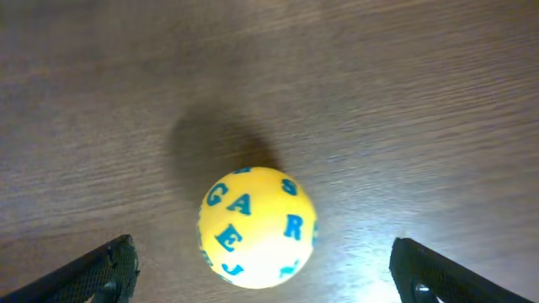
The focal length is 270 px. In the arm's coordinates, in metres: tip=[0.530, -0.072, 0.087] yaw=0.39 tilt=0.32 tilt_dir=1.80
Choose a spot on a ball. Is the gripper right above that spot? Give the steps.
Ball: at (257, 227)
Spot straight below the gripper: (263, 217)
Gap right in the image ~ -0.003 m
Gap up in the image ~ -0.004 m
Image right, in the arm's axes = (cos(yaw), sin(yaw)) = (cos(0.39), sin(0.39)) = (0.925, 0.380)
Image up, in the arm's axes = (-sin(yaw), cos(yaw)) = (-0.380, 0.925)
Move = gap right * image right + gap up * image up = -0.003 * (0.925, 0.380) + (-0.004) * (-0.380, 0.925) = (-0.001, -0.005) m
New position = tip + move = (0.530, -0.072) + (-0.001, -0.005) = (0.529, -0.077) m
Length of the move = sqrt((-0.001)**2 + (-0.005)**2) = 0.005 m
Lined up (within 0.02 m)? 0.005 < 0.02, so yes
